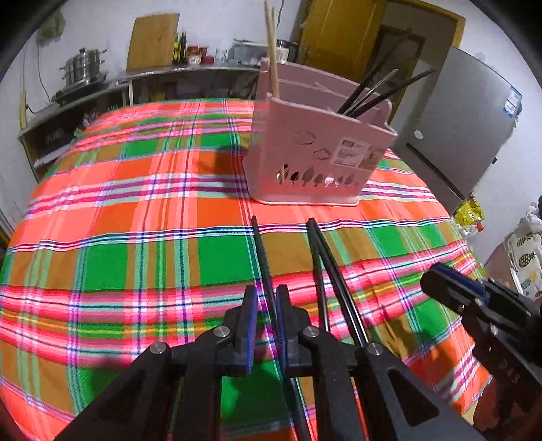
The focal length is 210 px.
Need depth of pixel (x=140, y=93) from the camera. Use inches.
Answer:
It's 36.9 in away.
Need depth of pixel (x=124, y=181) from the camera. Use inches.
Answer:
It's 7.7 in away.
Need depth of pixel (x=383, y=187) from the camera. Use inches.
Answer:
It's 11.9 in away.
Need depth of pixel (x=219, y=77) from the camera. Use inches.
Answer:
It's 46.9 in away.
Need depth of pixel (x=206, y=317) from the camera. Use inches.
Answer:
It's 5.5 in away.
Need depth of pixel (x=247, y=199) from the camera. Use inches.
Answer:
It's 8.7 in away.
